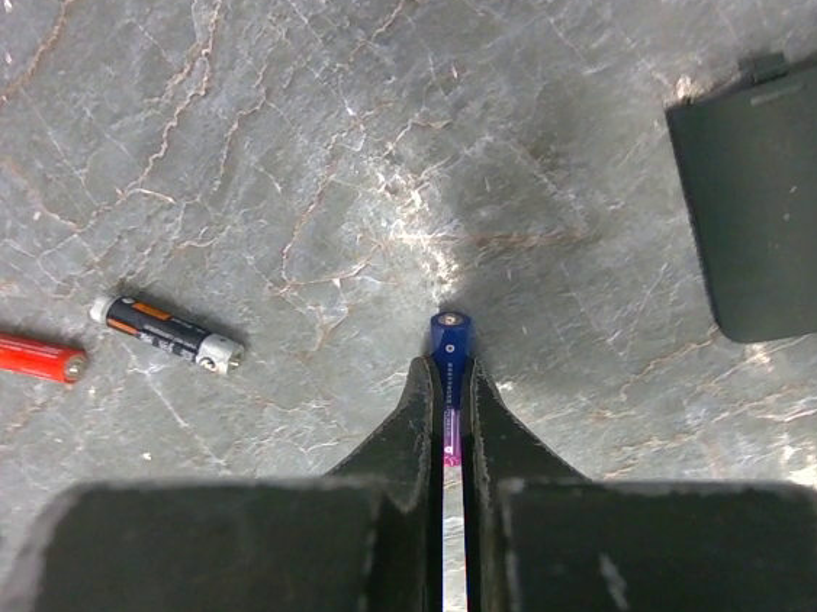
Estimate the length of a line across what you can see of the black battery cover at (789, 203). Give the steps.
Real size ≈ 6.0 cm
Opposite edges: (768, 55), (809, 333)
Size in pixels = √((809 − 768)² + (333 − 55)²) = 281 px
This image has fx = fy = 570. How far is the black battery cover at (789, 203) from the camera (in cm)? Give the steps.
Distance from the camera = focal length × real size ÷ size in pixels = 570 × 6.0 ÷ 281 = 12.2 cm
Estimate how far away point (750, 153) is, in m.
0.115
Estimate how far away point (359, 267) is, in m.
0.147
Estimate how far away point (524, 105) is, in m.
0.124
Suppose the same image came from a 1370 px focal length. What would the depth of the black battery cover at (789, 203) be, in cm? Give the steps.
Distance from the camera = focal length × real size ÷ size in pixels = 1370 × 6.0 ÷ 281 = 29.3 cm
